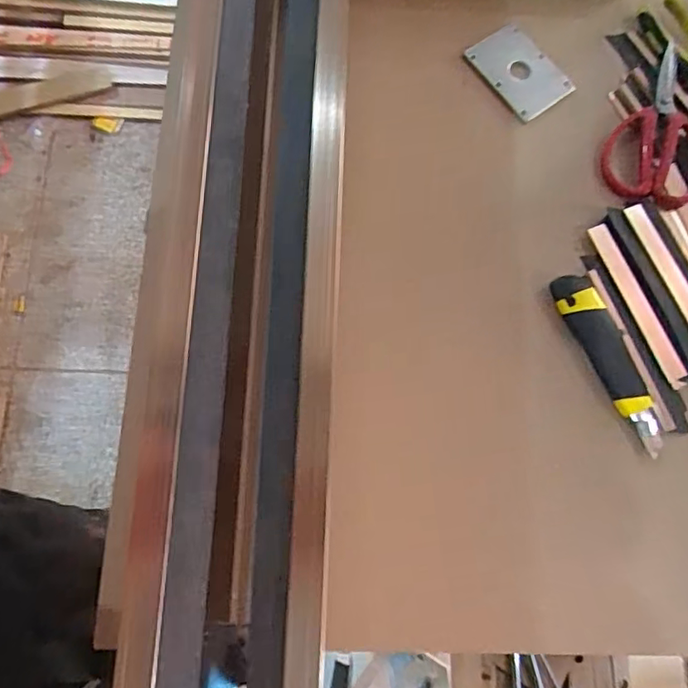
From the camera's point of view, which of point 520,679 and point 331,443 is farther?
point 520,679

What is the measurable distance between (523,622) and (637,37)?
61.0 cm

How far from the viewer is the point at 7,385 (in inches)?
51.43

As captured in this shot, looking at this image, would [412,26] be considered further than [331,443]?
Yes

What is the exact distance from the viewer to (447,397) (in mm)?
528

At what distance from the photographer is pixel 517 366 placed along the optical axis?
0.522m

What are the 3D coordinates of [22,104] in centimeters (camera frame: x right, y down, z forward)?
(-81.4, -60.6, 143.0)

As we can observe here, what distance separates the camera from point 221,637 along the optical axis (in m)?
0.395

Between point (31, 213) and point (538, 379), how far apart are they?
134.7cm

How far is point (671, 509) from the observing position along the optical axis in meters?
0.492

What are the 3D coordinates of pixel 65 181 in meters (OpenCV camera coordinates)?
(-0.707, -0.411, 1.431)

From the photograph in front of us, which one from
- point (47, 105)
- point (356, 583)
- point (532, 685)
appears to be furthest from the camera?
point (47, 105)

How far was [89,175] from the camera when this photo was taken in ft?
4.706

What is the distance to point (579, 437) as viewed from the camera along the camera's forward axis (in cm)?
50.7

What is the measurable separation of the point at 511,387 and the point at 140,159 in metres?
1.269

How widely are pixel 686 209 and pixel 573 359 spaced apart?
21.3 centimetres

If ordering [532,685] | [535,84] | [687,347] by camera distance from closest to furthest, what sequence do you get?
[687,347] → [535,84] → [532,685]

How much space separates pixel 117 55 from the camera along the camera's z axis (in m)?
1.464

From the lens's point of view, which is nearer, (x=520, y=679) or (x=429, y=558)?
(x=429, y=558)

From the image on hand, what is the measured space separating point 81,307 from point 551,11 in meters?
1.159

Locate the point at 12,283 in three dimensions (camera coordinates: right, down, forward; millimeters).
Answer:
(-795, -144, 1351)

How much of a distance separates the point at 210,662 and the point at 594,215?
513 mm

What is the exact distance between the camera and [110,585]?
44.6 cm
